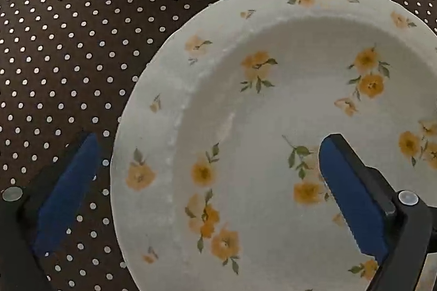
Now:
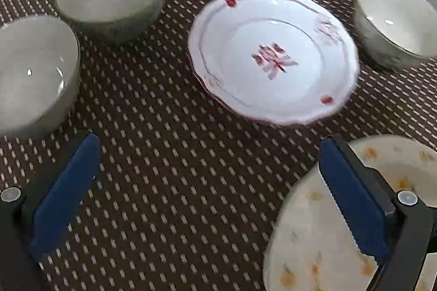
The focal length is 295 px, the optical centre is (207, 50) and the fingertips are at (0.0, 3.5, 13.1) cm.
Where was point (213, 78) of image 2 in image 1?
out of view
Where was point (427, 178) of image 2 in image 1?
[407, 54]
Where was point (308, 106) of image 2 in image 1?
out of view
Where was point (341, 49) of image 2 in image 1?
out of view
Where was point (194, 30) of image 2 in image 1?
out of view
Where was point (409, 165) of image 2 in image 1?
[378, 30]
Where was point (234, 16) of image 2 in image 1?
out of view
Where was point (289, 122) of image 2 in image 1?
out of view
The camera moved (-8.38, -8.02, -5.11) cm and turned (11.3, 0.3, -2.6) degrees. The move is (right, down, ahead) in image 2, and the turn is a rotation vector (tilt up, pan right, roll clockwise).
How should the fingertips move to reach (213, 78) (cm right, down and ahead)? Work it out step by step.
Same point in image 1: out of view, so can't triangulate
Estimated depth: about 26.3 cm
Right of the camera = (x - centre x) * depth / focal length = (213 - 207) * 26.3 / 295 = 0.5 cm
Down from the camera = (y - centre y) * depth / focal length = (78 - 50) * 26.3 / 295 = 2.5 cm
Offset = (right, down, depth) - fingertips = (0.5, 2.5, 26.3) - (0.0, 3.5, 13.1) = (0.5, -1.0, 13.2) cm
Between the fingers? no
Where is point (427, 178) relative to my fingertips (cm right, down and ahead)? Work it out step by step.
Same point in image 1: (407, 54)
Lens distortion: too large to triangulate
Estimated depth: about 18.7 cm
Right of the camera: about 19.2 cm
Down from the camera: about 11.2 cm
Offset = (right, down, depth) - fingertips = (19.2, 11.2, 18.7) - (0.0, 3.5, 13.1) = (19.2, 7.7, 5.6) cm
Between the fingers? no
